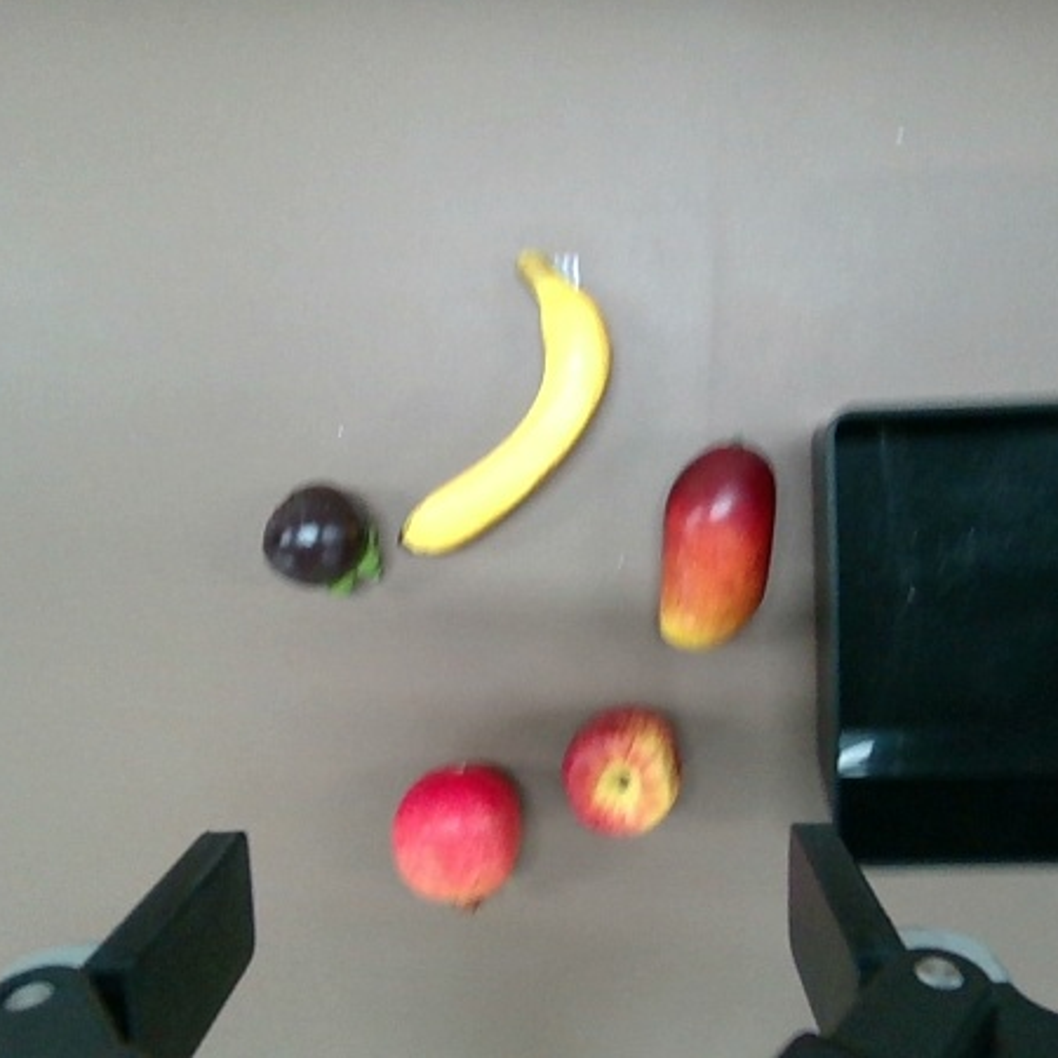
Input: If a detector's box for the apple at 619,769 landed squarely on the small all-red round fruit at 459,824, is the box displaced to the right or left of where it belongs?
Output: left
Input: Would moving the small all-red round fruit at 459,824 leftward in the camera view bring it horizontally closer to the apple?
Output: no
Input: With y measured downward from the top of the image, whose center has the lower y number, the dark purple fruit at 323,534 or the apple?
Output: the dark purple fruit
